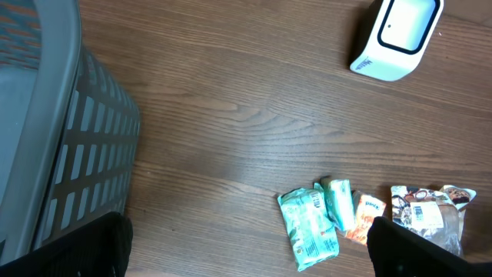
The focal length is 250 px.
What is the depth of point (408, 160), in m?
0.437
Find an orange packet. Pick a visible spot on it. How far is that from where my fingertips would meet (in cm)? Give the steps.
Where the fingertips would meet: at (245, 227), depth: about 9.5 cm
Orange packet: at (370, 206), depth: about 39.5 cm
Ahead = object depth - fingertip depth = 39.5 - 9.5 = 30.0 cm
Right of the fingertips: about 19.6 cm
Down from the fingertips: about 7.3 cm
Distance = sqrt(ahead^2 + right^2 + down^2) = sqrt(30.0^2 + 19.6^2 + 7.3^2) = 36.6 cm
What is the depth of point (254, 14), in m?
0.417
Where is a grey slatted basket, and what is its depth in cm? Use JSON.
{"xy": [50, 100], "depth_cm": 12.1}
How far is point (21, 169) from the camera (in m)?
0.120
